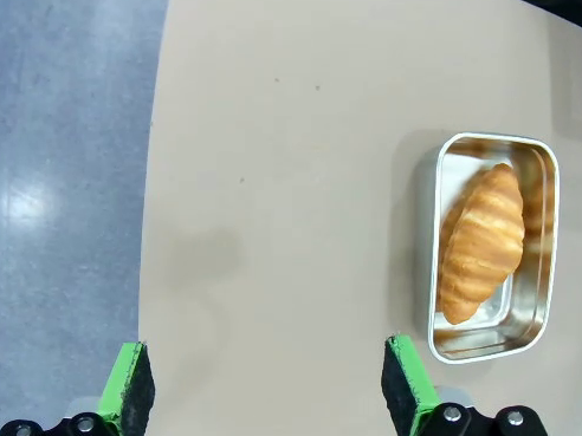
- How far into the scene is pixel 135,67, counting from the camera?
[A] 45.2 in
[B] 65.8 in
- [A]
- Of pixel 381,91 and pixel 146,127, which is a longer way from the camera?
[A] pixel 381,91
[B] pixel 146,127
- [B]
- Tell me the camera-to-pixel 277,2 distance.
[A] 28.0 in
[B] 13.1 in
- [B]
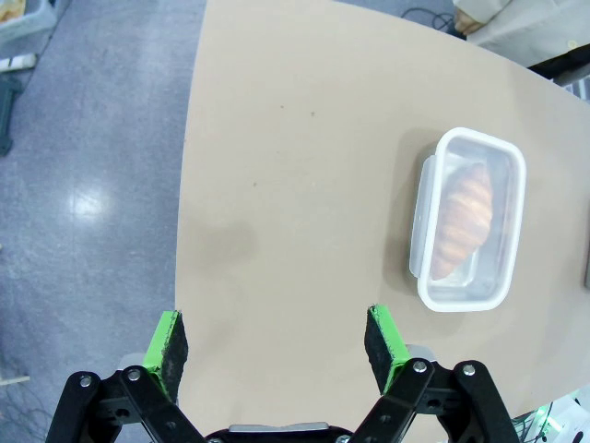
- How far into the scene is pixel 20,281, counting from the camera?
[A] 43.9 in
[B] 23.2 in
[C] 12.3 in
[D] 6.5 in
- [A]
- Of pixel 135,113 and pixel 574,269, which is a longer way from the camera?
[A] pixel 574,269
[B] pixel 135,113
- [B]
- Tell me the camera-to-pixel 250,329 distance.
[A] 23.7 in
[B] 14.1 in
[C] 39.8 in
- [B]
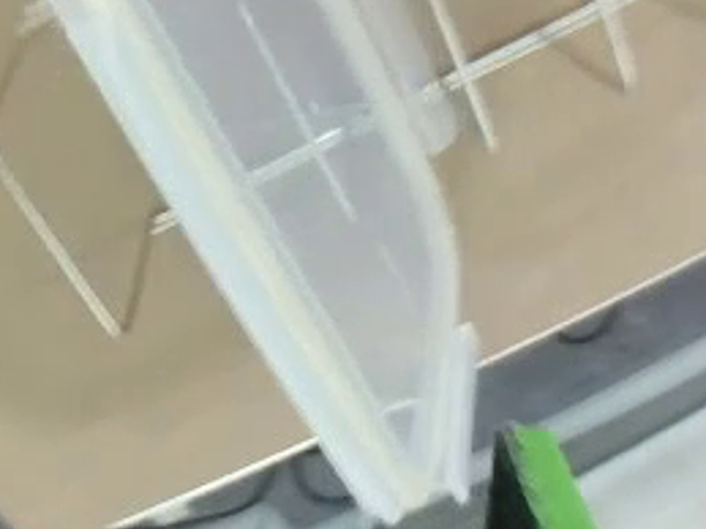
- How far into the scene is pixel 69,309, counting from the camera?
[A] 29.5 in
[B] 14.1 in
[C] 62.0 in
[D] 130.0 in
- [B]
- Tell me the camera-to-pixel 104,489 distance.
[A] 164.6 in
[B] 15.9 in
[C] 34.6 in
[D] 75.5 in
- [B]
